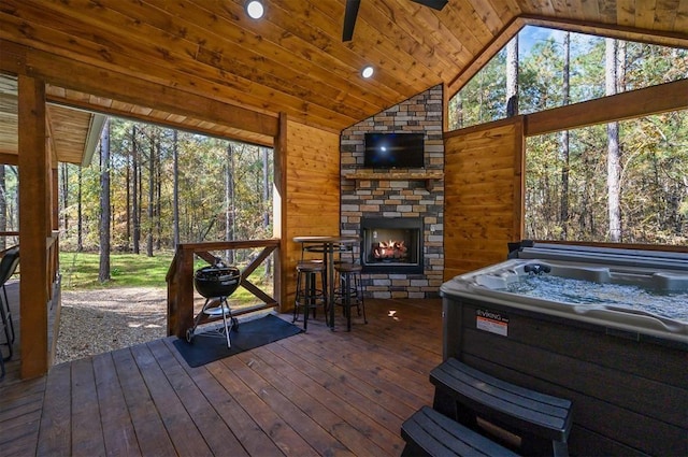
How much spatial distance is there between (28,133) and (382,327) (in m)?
3.48

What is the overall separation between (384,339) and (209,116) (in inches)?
118

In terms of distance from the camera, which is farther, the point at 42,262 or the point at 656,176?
the point at 656,176

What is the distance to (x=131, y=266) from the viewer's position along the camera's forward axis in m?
9.74

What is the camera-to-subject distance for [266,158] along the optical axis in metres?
8.91

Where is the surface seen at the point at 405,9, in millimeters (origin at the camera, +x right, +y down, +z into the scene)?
(623, -2209, 2920)

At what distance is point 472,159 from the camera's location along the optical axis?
13.7 feet

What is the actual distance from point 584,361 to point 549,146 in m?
6.87

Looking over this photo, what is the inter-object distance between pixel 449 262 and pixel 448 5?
3.20 metres

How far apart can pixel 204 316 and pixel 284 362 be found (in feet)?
4.12

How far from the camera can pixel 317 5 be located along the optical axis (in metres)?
2.60

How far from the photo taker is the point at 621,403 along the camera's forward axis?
1060 millimetres

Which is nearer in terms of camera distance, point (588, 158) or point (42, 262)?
point (42, 262)

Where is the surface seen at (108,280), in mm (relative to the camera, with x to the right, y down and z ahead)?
(-6434, 1407, 7906)

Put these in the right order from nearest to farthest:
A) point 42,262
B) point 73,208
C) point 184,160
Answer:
1. point 42,262
2. point 73,208
3. point 184,160

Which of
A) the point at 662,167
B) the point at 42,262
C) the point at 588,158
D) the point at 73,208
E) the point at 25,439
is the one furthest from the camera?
the point at 73,208

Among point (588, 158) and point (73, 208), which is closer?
point (588, 158)

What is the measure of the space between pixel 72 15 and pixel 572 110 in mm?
4824

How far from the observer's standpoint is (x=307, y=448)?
59.6 inches

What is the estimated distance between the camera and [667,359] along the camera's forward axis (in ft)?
3.22

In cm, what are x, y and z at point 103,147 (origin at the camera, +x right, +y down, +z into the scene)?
(-666, -223, 803)

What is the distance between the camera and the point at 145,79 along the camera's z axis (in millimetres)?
2713

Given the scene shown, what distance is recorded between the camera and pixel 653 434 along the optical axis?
995 mm
